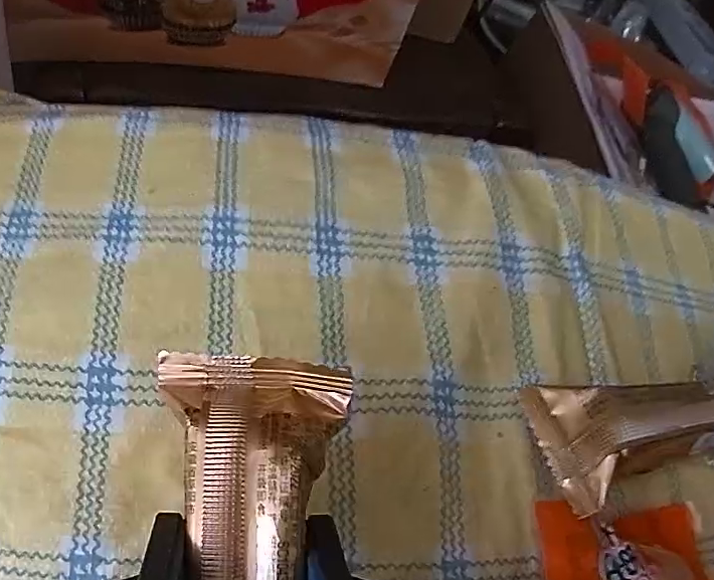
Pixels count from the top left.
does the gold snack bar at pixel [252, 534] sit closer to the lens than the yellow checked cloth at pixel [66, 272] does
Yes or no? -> yes
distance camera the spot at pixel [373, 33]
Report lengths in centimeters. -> 46.2 cm
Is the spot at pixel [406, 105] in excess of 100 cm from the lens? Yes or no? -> no
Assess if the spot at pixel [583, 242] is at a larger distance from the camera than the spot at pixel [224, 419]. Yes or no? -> yes
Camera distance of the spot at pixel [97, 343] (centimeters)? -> 14.2 cm
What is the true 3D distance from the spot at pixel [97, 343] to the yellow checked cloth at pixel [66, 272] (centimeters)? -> 2.3 cm
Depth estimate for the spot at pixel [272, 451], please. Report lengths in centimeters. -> 10.7 cm
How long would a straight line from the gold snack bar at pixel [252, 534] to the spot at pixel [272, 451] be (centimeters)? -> 1.5 cm
